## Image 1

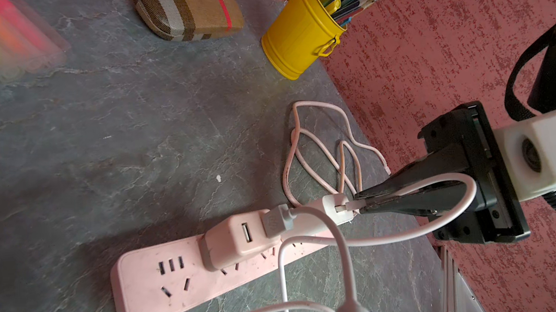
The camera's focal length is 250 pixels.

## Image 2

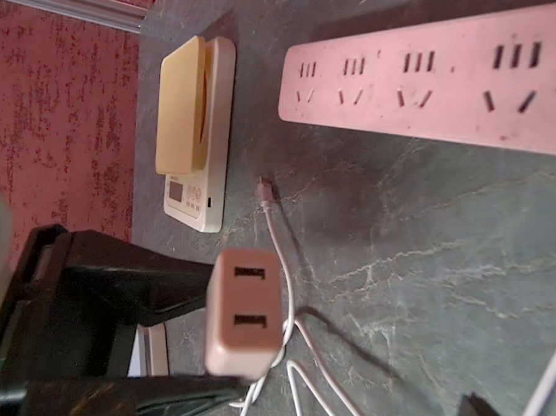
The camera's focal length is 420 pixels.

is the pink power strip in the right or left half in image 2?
right

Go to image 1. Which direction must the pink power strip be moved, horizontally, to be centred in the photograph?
right

